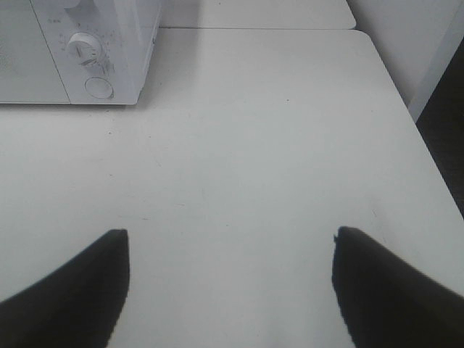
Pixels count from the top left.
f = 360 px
Operator: Suppose the photo fades out column by column, beginning on the left. Is the round white knob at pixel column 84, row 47 gone before the middle of the picture?
Robot: yes
Operator: Swiping the round white knob away from the gripper: right or left, from the camera's view?
Robot: left
Operator: If you push the round button at pixel column 98, row 87 toward the centre of the photo, on which side of it are you, right or left?
Robot: left
Operator: To keep the part of the microwave at pixel column 69, row 51 in the shot while discarding one half, left or right, which half goes?
Robot: right
Operator: Would the microwave at pixel column 69, row 51 appear on the left or right if this photo were shown mirrored?
Robot: right
